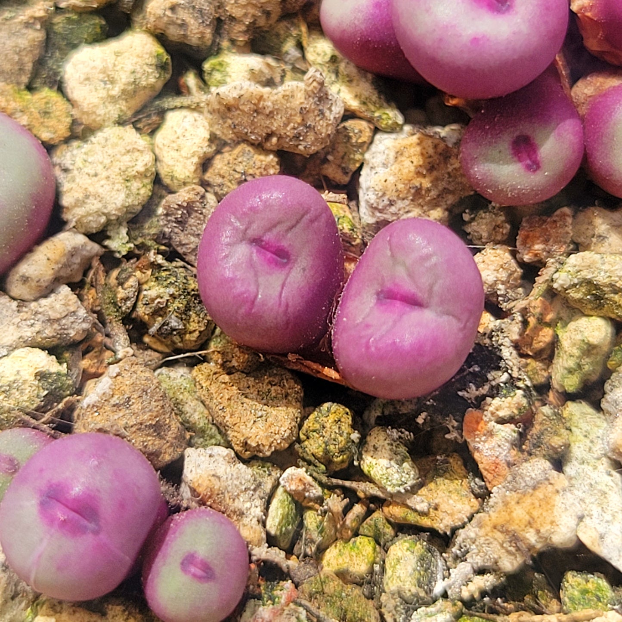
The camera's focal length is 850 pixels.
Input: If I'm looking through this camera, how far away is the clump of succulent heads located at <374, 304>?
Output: 70mm
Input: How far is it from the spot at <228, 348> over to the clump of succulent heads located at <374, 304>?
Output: 16mm
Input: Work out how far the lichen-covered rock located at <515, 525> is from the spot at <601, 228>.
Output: 27mm
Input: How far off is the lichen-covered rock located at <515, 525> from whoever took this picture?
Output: 71mm
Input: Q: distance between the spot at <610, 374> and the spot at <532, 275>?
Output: 11mm
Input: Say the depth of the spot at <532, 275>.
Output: 79mm
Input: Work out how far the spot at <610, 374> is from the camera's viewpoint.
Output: 75mm
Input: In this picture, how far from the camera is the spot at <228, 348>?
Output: 79mm
